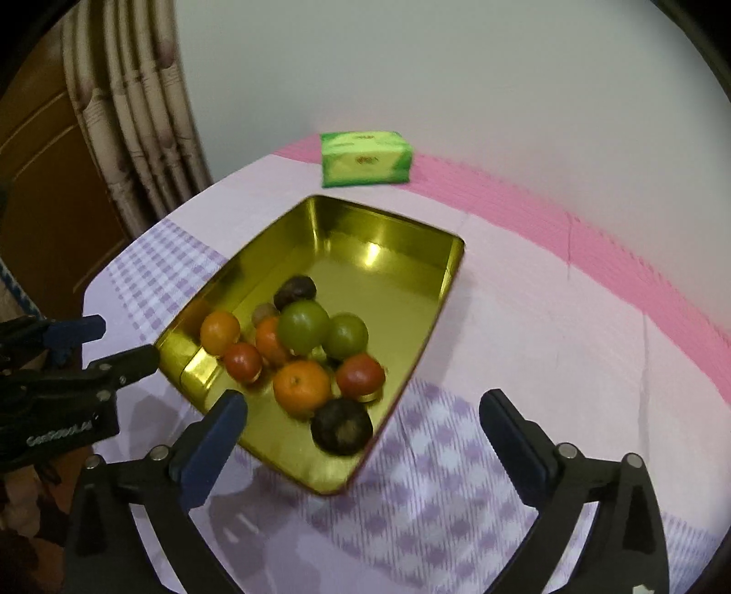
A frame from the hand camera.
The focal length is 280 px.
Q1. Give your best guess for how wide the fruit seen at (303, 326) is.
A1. 0.038 metres

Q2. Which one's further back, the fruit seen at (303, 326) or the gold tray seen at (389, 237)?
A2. the gold tray

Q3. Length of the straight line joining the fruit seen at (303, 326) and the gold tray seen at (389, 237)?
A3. 0.150 metres

